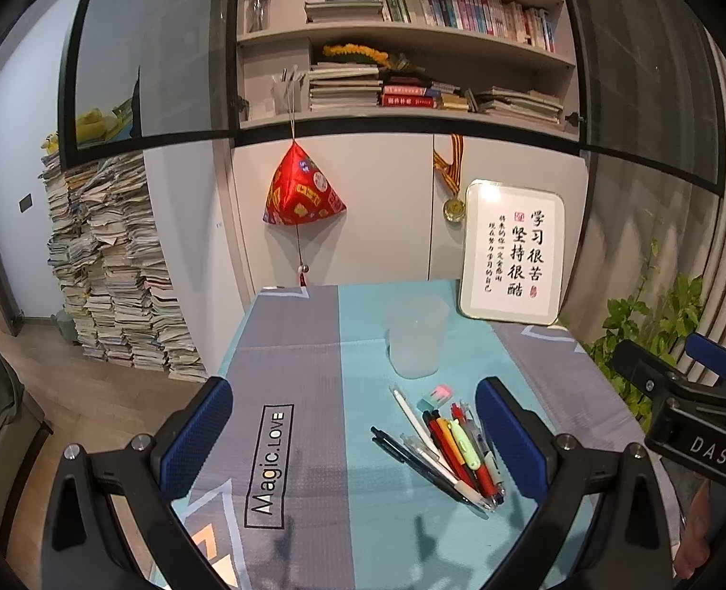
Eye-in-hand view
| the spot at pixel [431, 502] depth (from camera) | 8.7 inches |
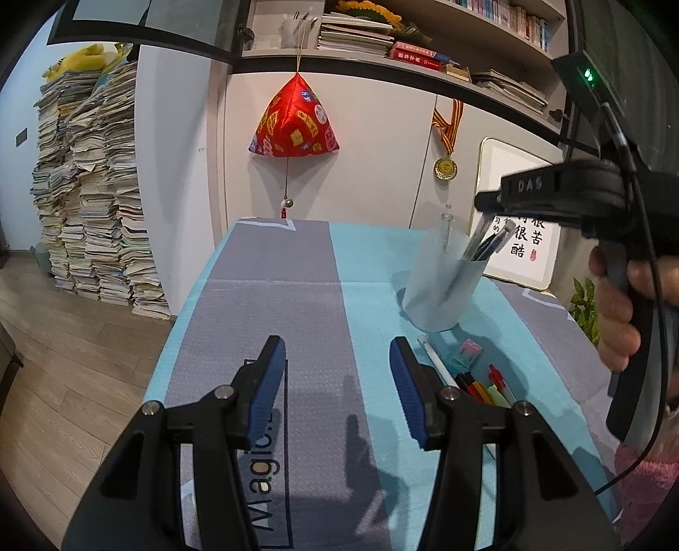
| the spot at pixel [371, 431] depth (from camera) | 6.8 inches |
